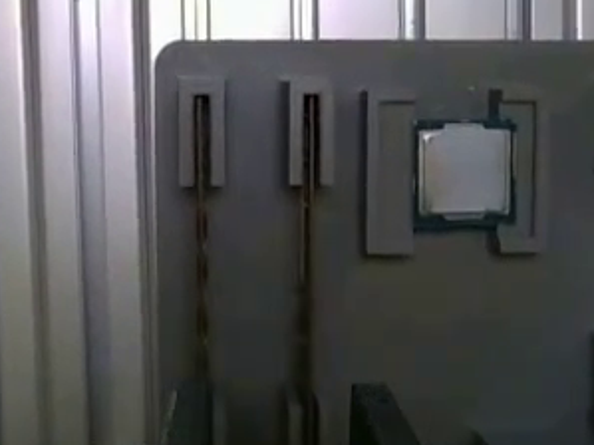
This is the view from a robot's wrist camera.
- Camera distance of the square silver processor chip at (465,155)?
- 26.9 centimeters
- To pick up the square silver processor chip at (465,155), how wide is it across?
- 3.3 centimeters
